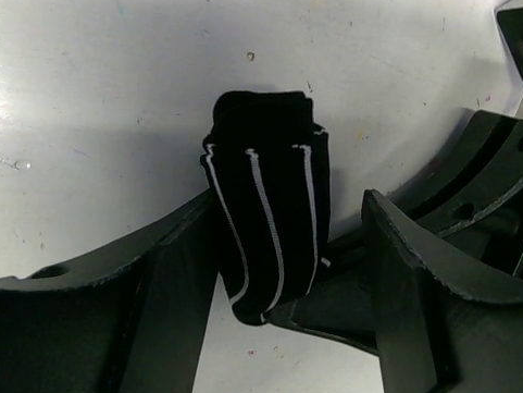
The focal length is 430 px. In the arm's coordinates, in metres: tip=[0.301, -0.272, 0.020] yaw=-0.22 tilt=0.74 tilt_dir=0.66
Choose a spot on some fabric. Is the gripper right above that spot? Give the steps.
Fabric: pixel (264, 160)
Where the gripper would land: (291, 197)
Gap right in the image ≈ -0.015 m
Gap up in the image ≈ 0.020 m
Image right, in the arm's axes = (cos(yaw), sin(yaw)) = (cos(-0.22), sin(-0.22)) = (0.976, -0.218)
Image up, in the arm's axes = (-sin(yaw), cos(yaw)) = (0.218, 0.976)
Move = gap right × image right + gap up × image up = -0.015 × (0.976, -0.218) + 0.020 × (0.218, 0.976) = (-0.010, 0.023) m
New position = tip + move = (0.301, -0.272) + (-0.010, 0.023) = (0.291, -0.249) m
Length of the move = √((-0.010)² + 0.023²) = 0.025 m
Lined up (within 0.02 m)? 0.025 ≥ 0.02, so no
